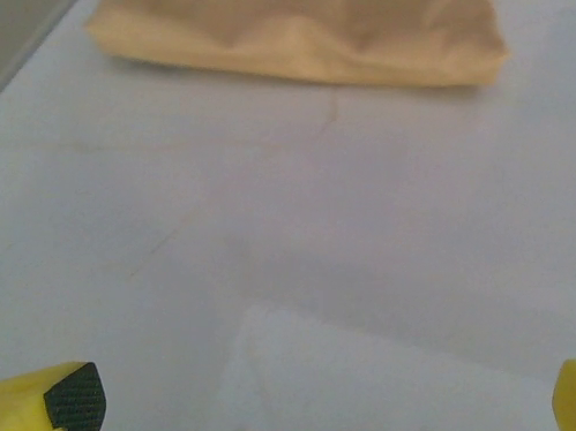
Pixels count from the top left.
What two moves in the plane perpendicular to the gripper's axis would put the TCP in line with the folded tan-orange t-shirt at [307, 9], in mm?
Left by 8 mm, up by 67 mm.
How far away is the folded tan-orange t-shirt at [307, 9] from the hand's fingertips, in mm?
About 186 mm.
